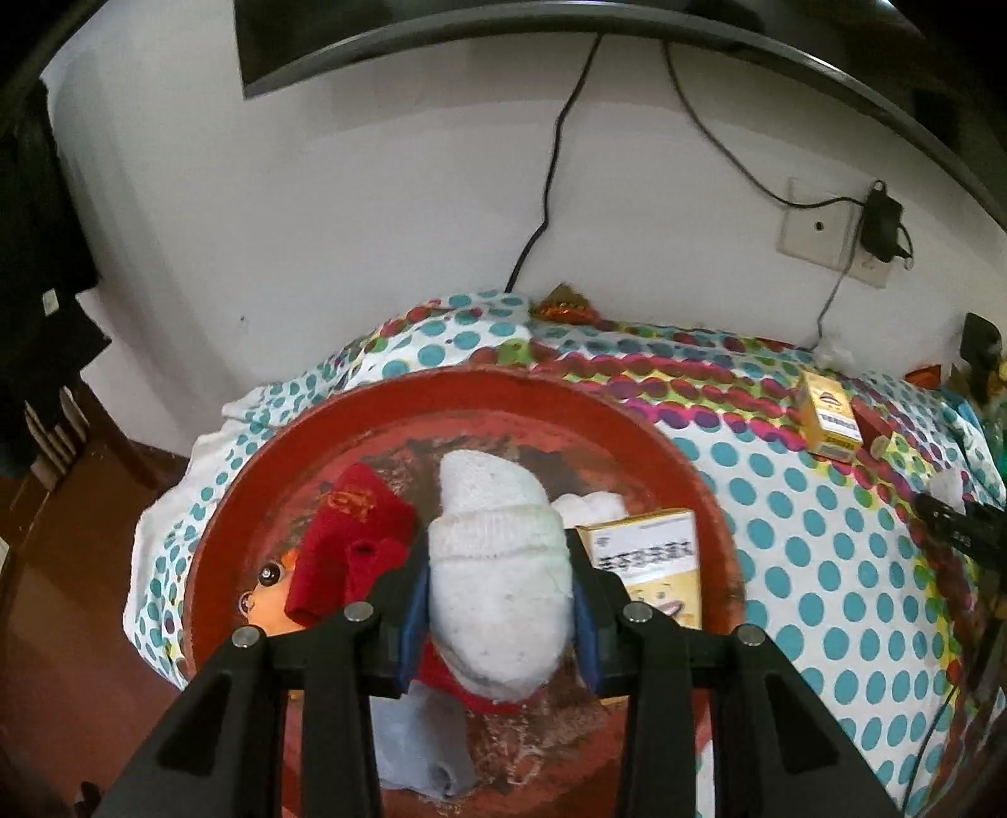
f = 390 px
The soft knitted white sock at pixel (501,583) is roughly 3.5cm across.
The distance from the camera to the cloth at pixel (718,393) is 31.3cm.
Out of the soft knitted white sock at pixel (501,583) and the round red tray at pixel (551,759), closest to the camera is the soft knitted white sock.
